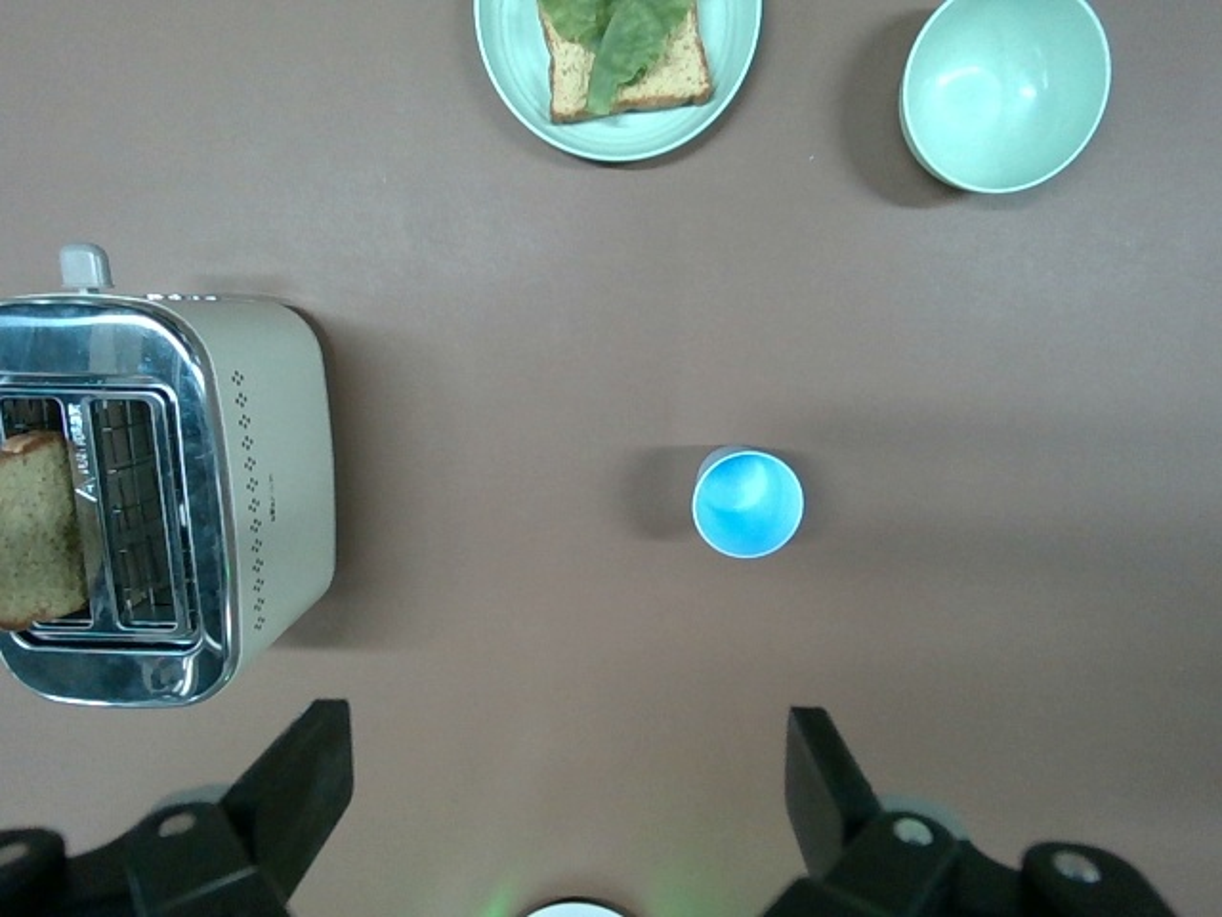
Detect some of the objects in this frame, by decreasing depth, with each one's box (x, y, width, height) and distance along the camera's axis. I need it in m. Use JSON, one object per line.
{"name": "blue cup", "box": [693, 447, 111, 113], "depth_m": 0.594}
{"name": "mint green bowl", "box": [899, 0, 212, 193], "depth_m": 0.526}
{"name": "mint green plate", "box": [474, 0, 288, 162], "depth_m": 0.524}
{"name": "bread slice", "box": [538, 2, 176, 122], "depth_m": 0.517}
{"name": "green lettuce leaf", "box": [586, 0, 107, 115], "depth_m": 0.496}
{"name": "bread slice", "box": [0, 432, 88, 198], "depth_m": 0.423}
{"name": "silver toaster", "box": [0, 245, 336, 462], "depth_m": 0.418}

